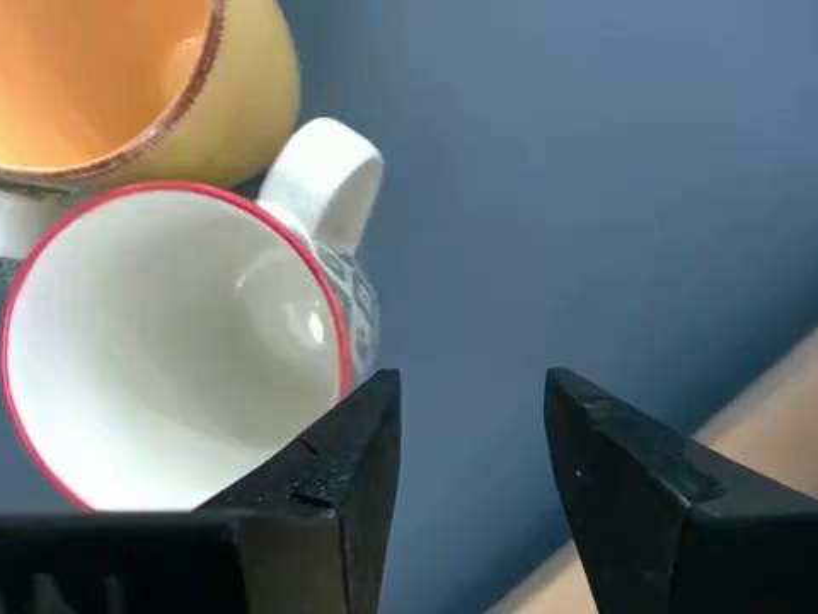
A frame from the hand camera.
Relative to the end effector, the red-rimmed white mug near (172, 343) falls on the left.
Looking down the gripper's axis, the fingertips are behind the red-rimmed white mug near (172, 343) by 6.9 cm.
